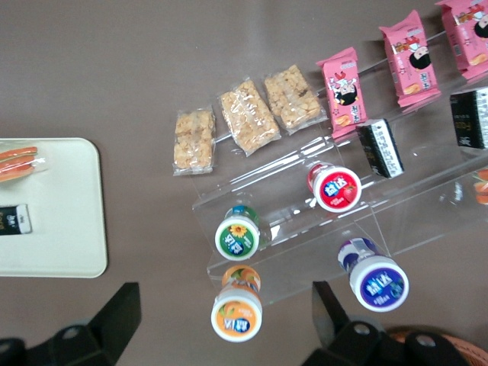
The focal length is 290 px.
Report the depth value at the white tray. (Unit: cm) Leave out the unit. 55.3
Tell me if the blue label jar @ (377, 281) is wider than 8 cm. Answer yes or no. no
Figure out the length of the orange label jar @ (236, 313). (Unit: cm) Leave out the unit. 9.4
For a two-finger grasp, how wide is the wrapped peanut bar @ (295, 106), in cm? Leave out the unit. 7.0
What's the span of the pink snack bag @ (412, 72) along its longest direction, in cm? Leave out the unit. 11.8
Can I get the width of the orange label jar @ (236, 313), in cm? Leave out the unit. 5.0
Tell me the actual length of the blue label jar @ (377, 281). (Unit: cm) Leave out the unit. 9.3
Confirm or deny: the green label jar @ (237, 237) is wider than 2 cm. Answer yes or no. yes
